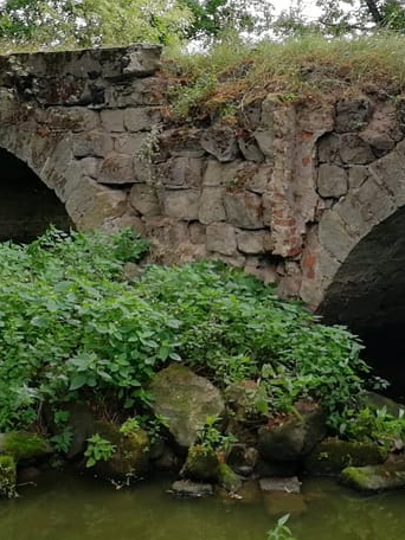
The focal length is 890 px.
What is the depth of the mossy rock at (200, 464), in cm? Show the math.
Opposite edges: (184, 459), (225, 474)
True size ≈ 22.8 cm
Size in the image = sqrt((225 - 184)^2 + (474 - 459)^2) = 44 px
Depth = focal length * true size / size in the image = 890 * 22.8 / 44 = 461.2 cm
